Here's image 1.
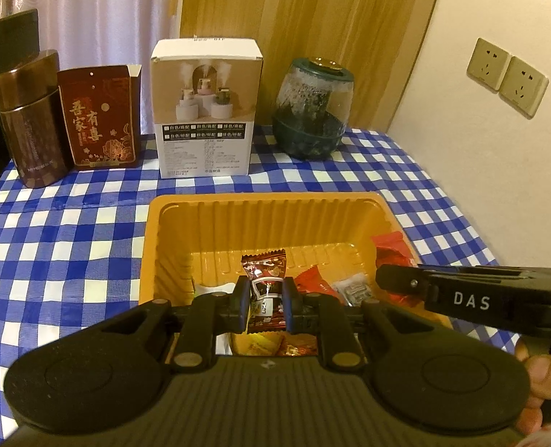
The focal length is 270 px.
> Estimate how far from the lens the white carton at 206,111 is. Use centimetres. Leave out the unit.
30.7
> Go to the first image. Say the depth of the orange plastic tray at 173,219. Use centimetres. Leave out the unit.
26.1
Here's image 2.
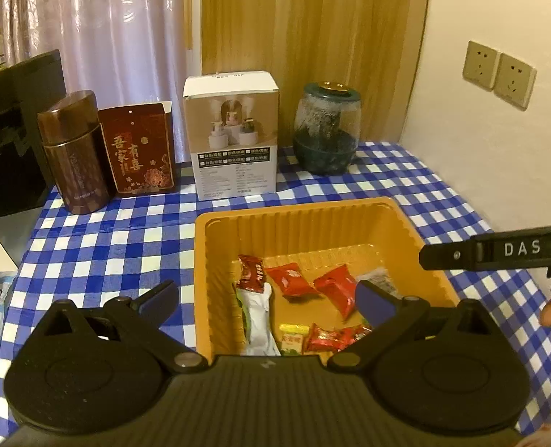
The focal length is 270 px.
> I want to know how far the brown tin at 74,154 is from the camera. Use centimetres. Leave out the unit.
32.1
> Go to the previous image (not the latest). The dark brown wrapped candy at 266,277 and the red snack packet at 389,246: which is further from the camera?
red snack packet
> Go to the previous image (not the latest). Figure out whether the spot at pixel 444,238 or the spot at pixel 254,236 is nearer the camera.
spot at pixel 254,236
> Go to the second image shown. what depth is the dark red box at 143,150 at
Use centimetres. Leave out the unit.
37.6
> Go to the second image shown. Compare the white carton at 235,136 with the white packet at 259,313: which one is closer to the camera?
white packet
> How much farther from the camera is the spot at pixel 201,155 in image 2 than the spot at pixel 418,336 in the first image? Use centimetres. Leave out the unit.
31.5
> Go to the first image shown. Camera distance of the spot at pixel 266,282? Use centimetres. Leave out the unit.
15.3
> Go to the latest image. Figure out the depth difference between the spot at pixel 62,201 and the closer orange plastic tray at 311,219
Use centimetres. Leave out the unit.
5.4
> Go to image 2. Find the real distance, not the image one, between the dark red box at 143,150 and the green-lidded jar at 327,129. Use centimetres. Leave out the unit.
30.6
